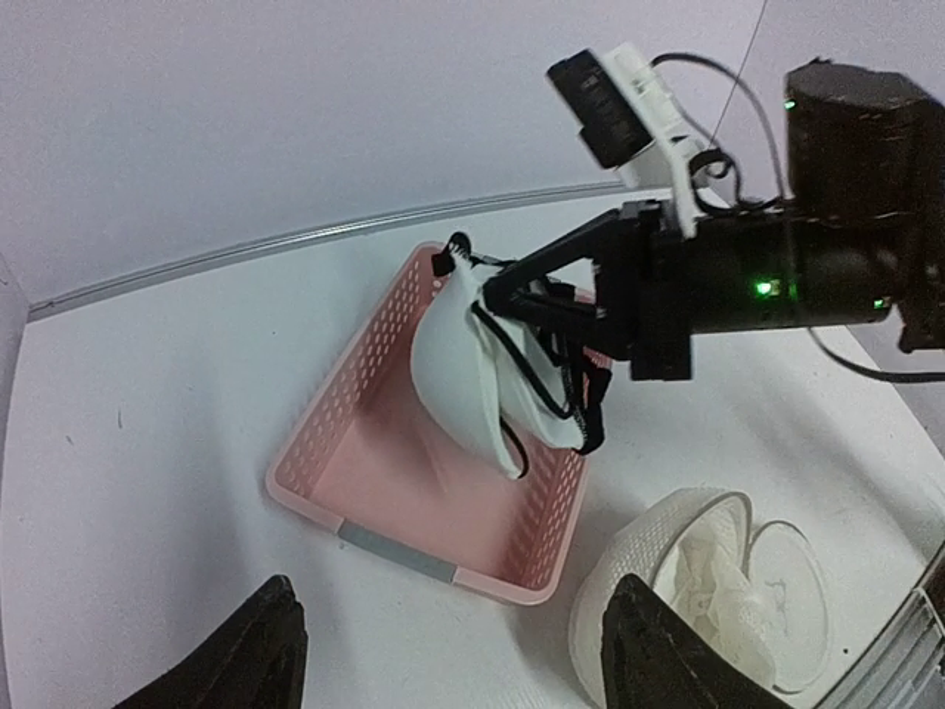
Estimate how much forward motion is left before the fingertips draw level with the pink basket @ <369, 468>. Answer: ~27.5 cm
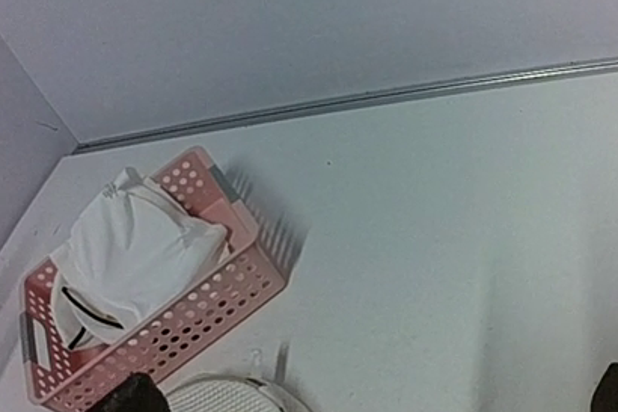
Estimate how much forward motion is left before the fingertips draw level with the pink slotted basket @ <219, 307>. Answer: ~28.2 cm
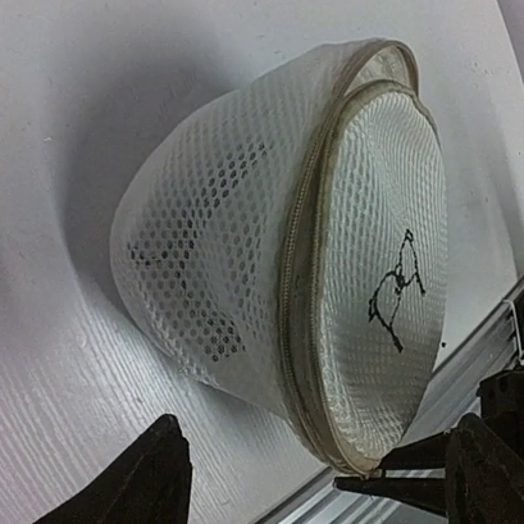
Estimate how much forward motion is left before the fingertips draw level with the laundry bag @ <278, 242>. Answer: ~5.4 cm
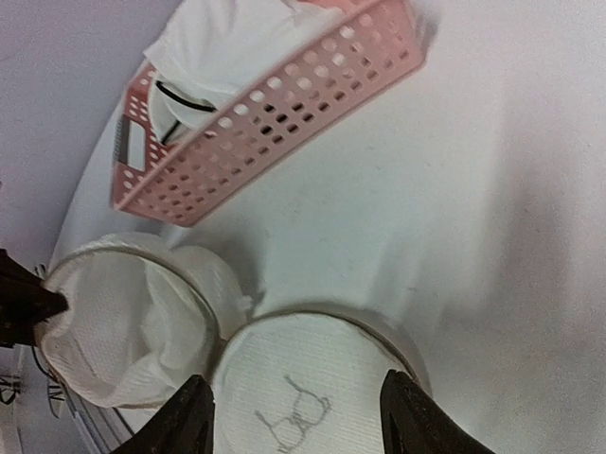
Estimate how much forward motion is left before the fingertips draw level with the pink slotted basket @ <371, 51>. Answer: ~17.2 cm
